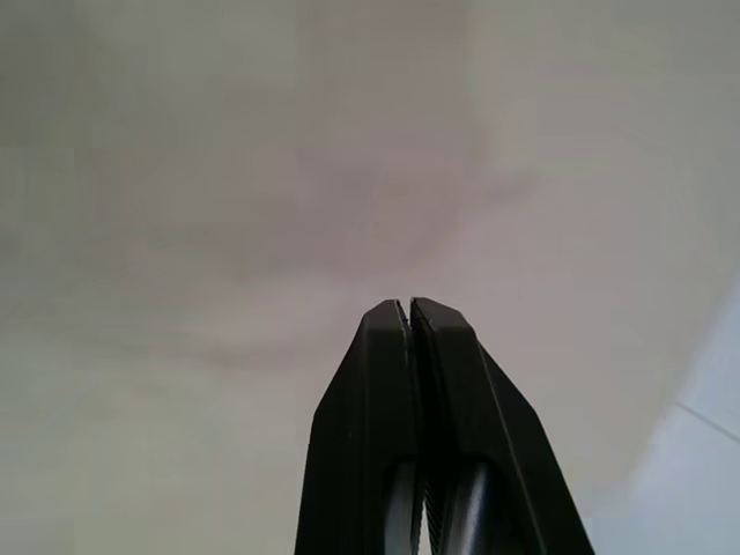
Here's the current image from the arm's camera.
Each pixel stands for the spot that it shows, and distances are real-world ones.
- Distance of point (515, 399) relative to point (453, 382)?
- Approximately 9 millimetres
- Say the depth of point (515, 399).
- Approximately 66 millimetres
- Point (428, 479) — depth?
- Approximately 66 millimetres
